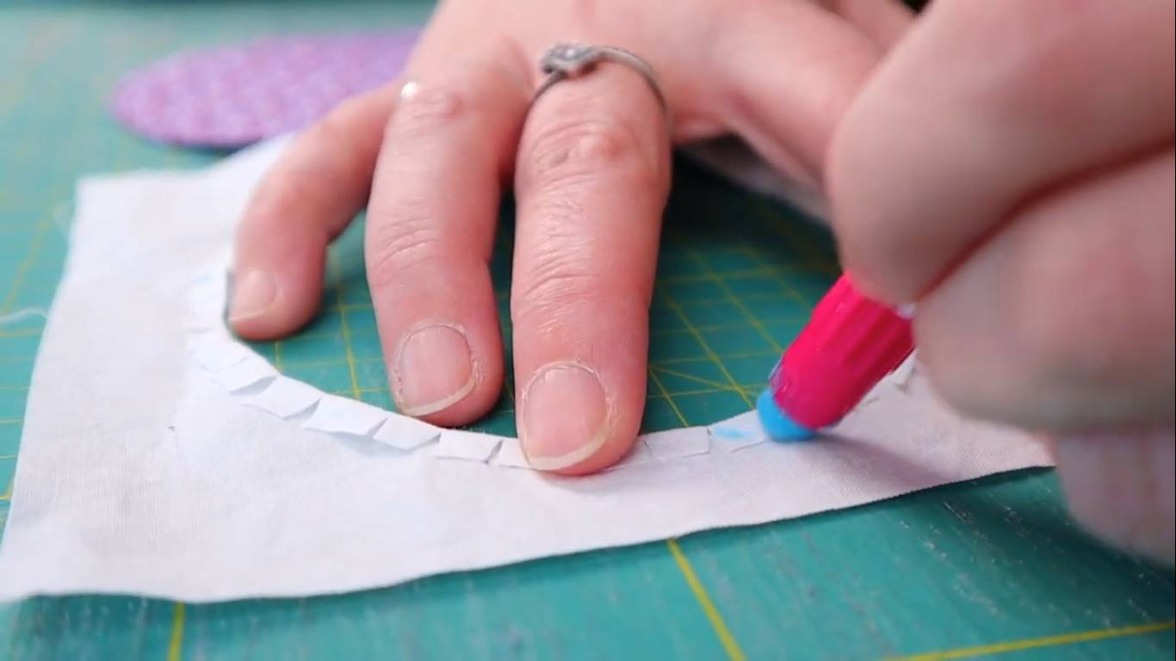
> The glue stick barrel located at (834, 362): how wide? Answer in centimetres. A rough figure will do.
approximately 1 cm
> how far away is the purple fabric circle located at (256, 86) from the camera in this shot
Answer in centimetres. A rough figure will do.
approximately 34 cm
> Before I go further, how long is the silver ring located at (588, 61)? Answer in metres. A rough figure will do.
approximately 0.02 m
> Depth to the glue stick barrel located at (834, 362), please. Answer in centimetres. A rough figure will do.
approximately 18 cm
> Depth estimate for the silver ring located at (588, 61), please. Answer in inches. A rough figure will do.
approximately 10 in
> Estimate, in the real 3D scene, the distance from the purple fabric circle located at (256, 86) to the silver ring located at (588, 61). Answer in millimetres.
approximately 125 mm
